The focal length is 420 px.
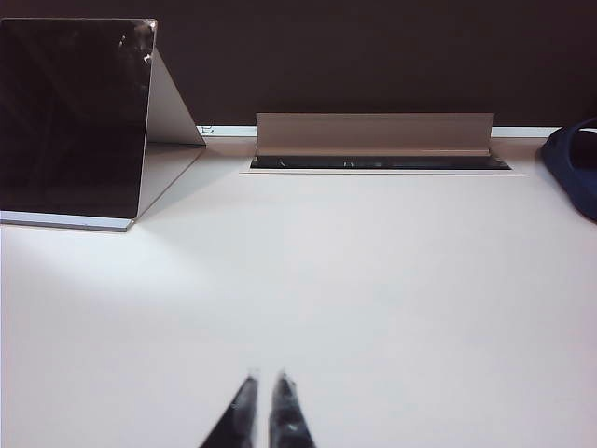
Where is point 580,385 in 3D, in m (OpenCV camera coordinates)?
(0.185, 0.108, 0.283)

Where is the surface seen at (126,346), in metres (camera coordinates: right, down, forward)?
(-0.130, 0.091, 0.313)

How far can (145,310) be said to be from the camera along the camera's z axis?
0.348m

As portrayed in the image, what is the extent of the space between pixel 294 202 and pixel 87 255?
0.232 meters

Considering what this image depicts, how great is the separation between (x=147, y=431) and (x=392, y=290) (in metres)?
0.215

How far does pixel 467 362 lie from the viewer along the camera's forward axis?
301 mm

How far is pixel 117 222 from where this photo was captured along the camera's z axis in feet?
1.522

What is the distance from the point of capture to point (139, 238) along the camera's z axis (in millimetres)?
445

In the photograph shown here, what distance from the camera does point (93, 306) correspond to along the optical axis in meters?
0.352

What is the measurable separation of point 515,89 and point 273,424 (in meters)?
0.618

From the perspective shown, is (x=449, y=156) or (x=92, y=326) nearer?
(x=92, y=326)

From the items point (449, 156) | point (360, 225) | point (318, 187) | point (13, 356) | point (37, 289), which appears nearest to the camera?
point (13, 356)

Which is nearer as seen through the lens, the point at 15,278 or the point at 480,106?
the point at 15,278

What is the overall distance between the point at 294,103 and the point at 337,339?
45.9cm

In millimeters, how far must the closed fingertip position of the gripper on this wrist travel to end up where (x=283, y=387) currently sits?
199

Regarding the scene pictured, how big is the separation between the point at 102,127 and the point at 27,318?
235mm

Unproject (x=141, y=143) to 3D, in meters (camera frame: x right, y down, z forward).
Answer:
(-0.183, -0.089, 0.478)

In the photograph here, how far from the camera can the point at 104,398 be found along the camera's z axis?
10.82 inches

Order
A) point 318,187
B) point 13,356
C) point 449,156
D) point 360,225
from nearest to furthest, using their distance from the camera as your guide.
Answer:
point 13,356, point 360,225, point 318,187, point 449,156

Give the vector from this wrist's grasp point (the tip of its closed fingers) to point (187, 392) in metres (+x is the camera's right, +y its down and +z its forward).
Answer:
(-0.067, 0.074, 0.183)

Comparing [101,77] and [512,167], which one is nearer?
[101,77]

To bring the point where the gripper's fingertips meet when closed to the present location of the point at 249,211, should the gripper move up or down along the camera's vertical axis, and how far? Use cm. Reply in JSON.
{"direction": "up", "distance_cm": 5.0}

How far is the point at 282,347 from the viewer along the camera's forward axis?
1.025 ft

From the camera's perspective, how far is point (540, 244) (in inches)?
17.17

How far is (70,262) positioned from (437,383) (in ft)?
1.123

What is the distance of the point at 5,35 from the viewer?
1.646ft

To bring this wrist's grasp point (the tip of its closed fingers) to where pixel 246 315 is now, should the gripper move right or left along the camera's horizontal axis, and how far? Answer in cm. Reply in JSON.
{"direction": "left", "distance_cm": 3.7}
